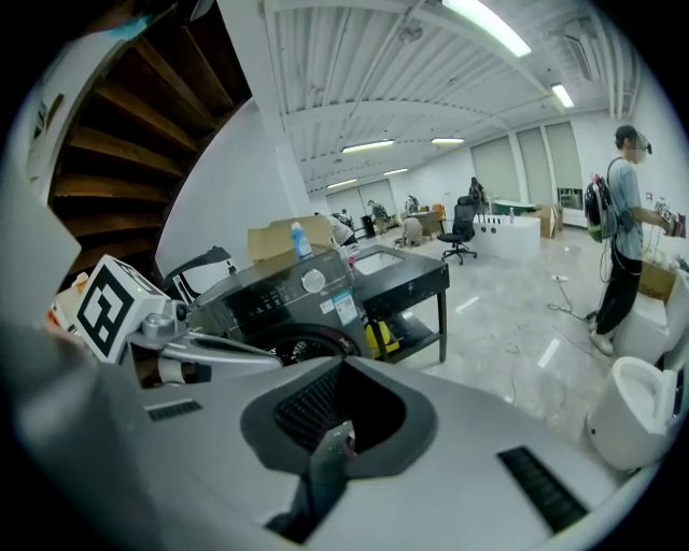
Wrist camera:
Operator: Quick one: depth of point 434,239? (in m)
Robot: 3.98 metres.
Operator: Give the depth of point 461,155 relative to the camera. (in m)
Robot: 3.63 metres.
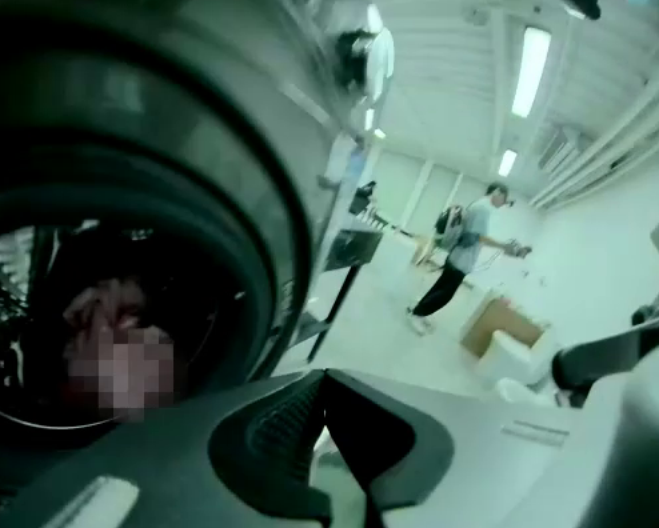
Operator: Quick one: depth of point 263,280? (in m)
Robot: 0.20 metres.
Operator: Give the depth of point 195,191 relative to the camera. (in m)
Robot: 0.10 metres.
